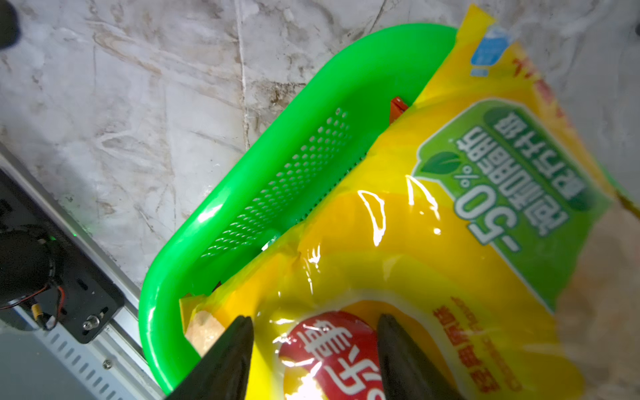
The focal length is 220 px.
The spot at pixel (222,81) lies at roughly 21.7 cm from the camera.
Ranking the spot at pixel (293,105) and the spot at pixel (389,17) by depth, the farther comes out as the spot at pixel (389,17).
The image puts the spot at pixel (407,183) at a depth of 8.4 cm.
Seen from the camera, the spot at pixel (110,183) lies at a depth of 23.8 cm.
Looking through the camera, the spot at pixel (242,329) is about 8.3 cm away.
